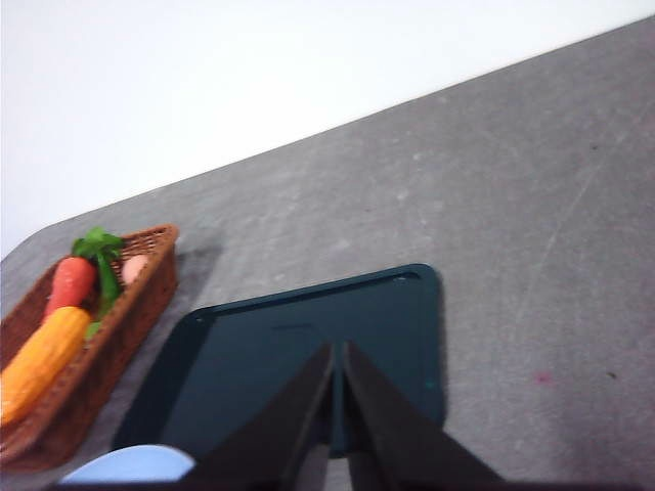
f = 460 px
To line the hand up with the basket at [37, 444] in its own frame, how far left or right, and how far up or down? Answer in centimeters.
23 cm to the left, then 20 cm down
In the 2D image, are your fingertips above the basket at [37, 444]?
yes
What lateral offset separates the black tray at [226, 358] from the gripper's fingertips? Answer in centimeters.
10 cm to the left
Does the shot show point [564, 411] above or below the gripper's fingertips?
below
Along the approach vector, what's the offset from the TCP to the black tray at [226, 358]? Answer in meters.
0.24 m
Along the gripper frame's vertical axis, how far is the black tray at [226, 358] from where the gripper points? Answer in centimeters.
17 cm down
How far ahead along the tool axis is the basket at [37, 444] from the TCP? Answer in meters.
0.17 m
